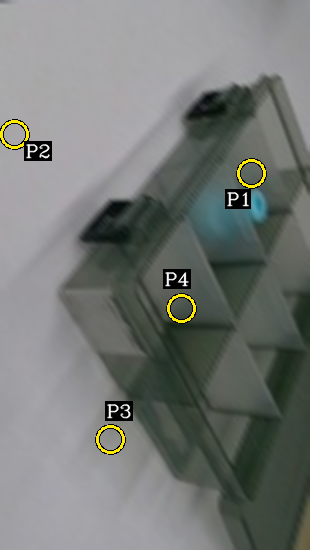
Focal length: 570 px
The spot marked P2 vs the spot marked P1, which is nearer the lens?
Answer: The spot marked P2.
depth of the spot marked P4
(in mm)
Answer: 282 mm.
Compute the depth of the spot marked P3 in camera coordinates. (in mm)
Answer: 259 mm.
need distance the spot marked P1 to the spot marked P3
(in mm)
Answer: 167 mm.
